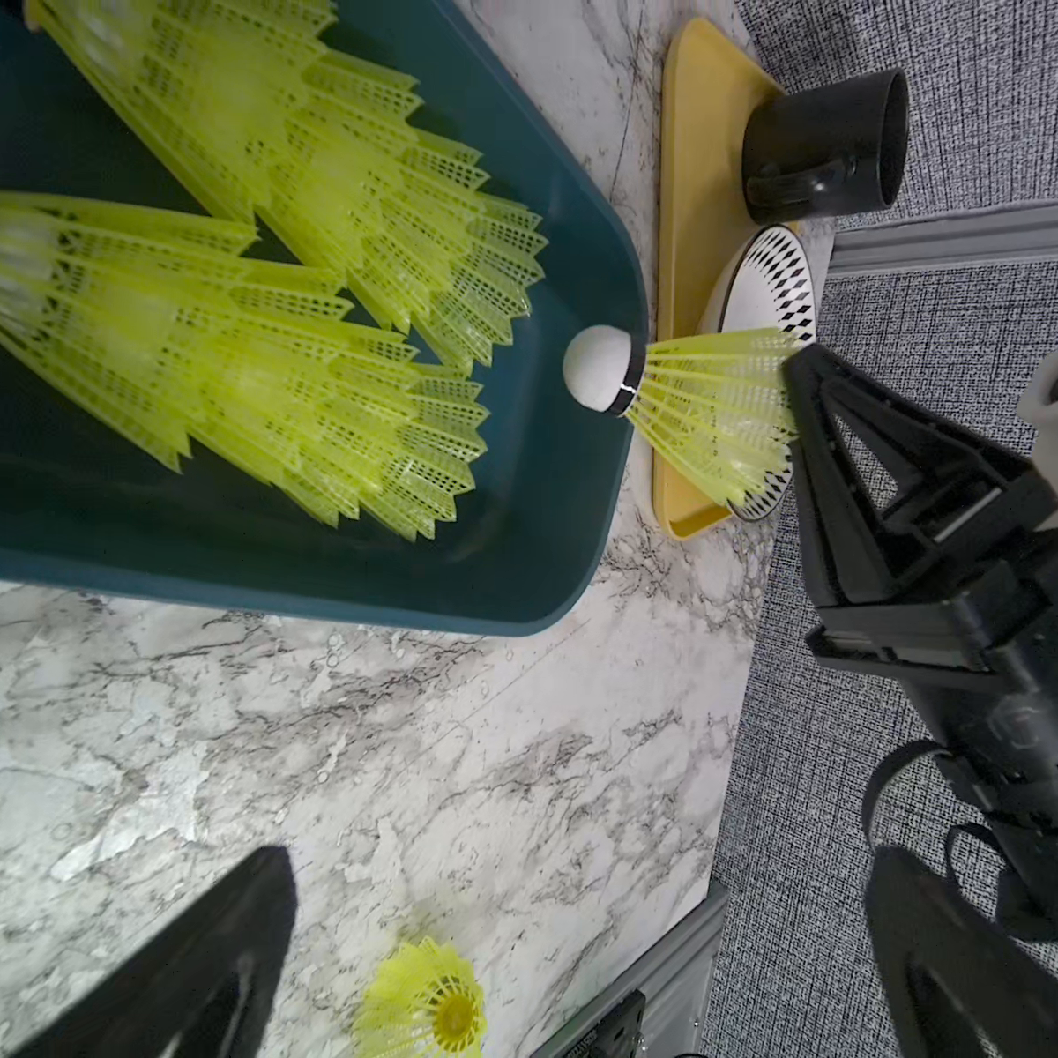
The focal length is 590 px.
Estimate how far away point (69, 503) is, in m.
0.16
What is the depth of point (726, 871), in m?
0.71
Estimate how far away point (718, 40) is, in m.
0.37
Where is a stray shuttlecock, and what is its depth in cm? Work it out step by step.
Position in the image: (202, 343)
Edges: (75, 403), (182, 213)
Size in the image = √((182 − 75)² + (403 − 213)²) = 218 px
True size ≈ 5.0 cm
Distance = focal length × true size ÷ size in the image = 590 × 5.0 ÷ 218 = 13.5 cm
